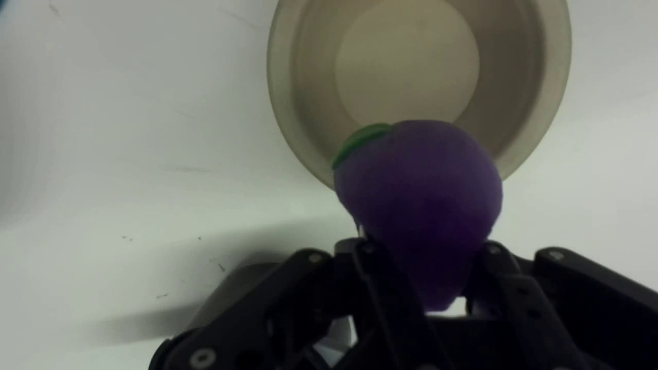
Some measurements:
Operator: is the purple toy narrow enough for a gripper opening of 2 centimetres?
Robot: No.
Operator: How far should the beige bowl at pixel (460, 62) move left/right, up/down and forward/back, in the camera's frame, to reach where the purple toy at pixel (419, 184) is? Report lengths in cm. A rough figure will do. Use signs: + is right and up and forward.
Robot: [-5, -7, -10]
